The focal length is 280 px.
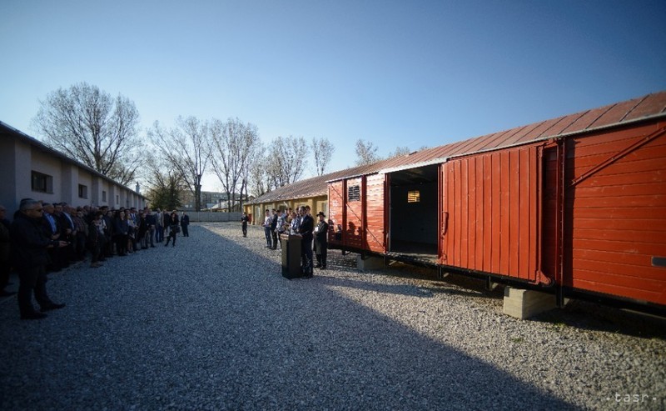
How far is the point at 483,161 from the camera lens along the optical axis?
18.3 ft

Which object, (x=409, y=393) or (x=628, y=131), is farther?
(x=628, y=131)

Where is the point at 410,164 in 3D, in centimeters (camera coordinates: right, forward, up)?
(204, 725, 107)

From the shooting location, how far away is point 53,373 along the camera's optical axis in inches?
124

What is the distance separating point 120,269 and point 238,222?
38715 mm

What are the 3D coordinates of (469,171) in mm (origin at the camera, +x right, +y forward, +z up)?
(2899, 5840, 723)

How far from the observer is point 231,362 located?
11.4 feet

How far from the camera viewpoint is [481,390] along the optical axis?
2963 mm

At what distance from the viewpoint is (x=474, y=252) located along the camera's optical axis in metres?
5.68

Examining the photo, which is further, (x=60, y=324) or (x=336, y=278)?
(x=336, y=278)

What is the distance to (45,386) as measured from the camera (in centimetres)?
292

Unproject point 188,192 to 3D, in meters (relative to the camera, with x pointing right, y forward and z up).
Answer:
(-38.19, 72.94, 3.30)

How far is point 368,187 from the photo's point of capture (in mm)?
8828

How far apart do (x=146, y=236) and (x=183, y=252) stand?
2.93 meters

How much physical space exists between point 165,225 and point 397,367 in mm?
18232

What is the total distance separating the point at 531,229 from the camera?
4.77 m

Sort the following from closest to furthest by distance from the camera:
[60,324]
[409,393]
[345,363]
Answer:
[409,393] → [345,363] → [60,324]

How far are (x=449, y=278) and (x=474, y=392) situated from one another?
542 centimetres

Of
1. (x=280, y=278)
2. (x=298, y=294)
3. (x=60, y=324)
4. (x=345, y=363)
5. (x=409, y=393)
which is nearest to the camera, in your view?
(x=409, y=393)

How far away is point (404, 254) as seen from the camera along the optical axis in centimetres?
774

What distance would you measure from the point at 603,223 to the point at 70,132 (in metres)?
38.4

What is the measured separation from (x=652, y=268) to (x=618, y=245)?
41cm

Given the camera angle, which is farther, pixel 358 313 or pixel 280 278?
pixel 280 278
